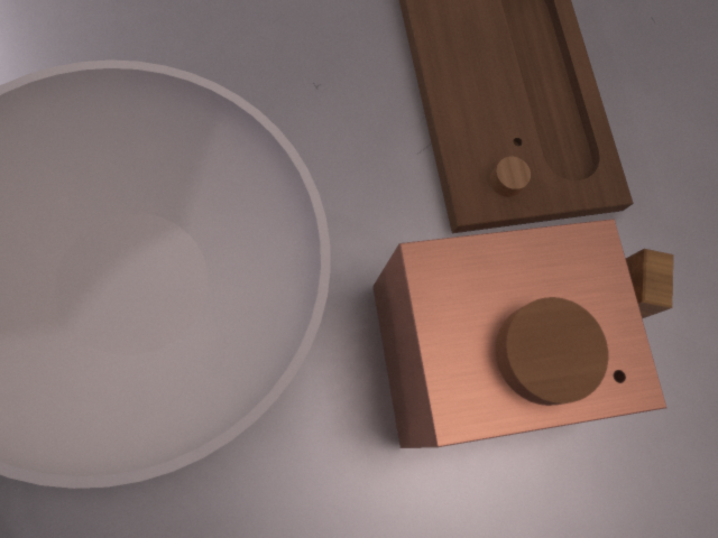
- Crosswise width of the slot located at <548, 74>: 3.2 cm
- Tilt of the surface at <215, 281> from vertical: 62°
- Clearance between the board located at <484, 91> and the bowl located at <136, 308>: 7.8 cm
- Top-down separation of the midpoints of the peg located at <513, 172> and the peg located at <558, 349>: 10.0 cm
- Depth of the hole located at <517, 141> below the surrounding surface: 0.5 cm
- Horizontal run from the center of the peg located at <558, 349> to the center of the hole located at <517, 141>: 12.3 cm
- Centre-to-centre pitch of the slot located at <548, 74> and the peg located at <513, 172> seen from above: 7.2 cm
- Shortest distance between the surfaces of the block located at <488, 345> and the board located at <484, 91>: 2.3 cm
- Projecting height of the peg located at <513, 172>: 1.0 cm
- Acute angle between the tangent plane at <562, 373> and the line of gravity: 90°
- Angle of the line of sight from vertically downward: 18°
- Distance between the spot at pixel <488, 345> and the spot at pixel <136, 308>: 16.2 cm
